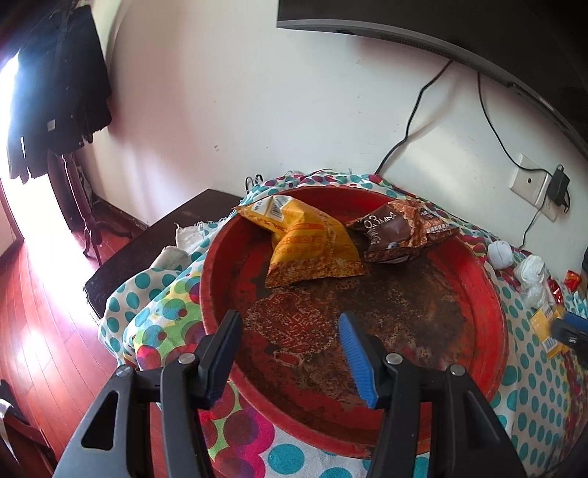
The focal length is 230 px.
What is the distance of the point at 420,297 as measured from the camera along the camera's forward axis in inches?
8.67

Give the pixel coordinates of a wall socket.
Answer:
(529,183)

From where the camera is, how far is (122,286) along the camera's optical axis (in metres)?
0.264

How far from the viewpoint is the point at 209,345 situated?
0.084 metres

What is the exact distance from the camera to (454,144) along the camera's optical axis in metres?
0.312

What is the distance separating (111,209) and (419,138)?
72.82 inches

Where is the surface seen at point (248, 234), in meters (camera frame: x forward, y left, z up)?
(0.253, 0.046, 0.022)

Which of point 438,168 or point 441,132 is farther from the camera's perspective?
point 438,168

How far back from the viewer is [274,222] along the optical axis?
222mm

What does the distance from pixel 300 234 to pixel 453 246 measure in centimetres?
22.9

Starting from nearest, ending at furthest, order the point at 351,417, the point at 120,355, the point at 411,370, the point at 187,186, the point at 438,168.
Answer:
the point at 411,370 < the point at 351,417 < the point at 120,355 < the point at 438,168 < the point at 187,186

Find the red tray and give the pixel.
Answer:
(493, 294)

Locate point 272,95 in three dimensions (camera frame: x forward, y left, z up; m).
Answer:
(0.424, 0.041, 0.363)

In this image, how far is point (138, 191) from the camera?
94.9 centimetres

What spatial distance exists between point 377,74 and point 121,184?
4.461ft

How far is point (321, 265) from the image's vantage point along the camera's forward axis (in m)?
0.215

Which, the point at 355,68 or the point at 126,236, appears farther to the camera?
the point at 126,236

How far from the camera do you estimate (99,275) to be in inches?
14.77

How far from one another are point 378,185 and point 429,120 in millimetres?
178
